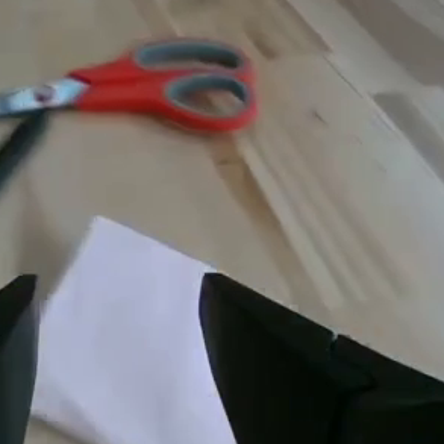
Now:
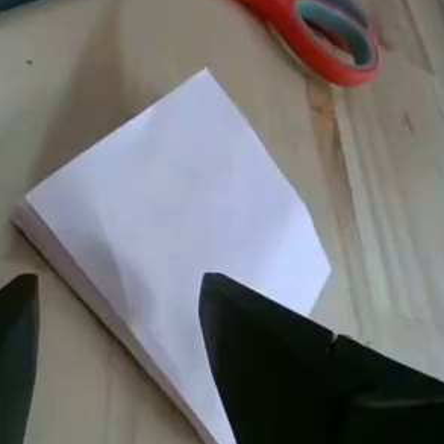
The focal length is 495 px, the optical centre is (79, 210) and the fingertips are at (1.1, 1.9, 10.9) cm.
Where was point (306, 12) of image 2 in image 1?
[178, 91]
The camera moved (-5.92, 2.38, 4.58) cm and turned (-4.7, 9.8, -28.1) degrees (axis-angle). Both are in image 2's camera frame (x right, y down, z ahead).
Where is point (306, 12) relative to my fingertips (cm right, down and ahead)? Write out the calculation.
Match in image 1: (178, 91)
Lens distortion: small
Without the rotation = (178, 91) rotated by (4.7, -9.8, 28.1) degrees = (150, 93)
Disparity in x = 150 - 306 = -156 px
Pixels from centre = 150 - 79 = 71 px
Depth = (focal length · move right - pixels from centre · move ahead) / disparity = (495 · (-5.92) - 71 · 4.58) / (-156) = (-2930.4 - 325.18) / (-156) = -3255.58 / (-156) = 20.9 cm
Right of the camera = (x - centre x) · depth / focal length = (306 - 79) · 20.9 / 495 = 9.6 cm
Down from the camera = (y - centre y) · depth / focal length = (12 - 210) · 20.9 / 495 = -8.4 cm
From the fingertips = (right, down, depth) - fingertips = (9.6, -8.4, 20.9) - (1.1, 1.9, 10.9) = (8.5, -10.3, 10.0) cm
Would closing now pinch that exact spot? no
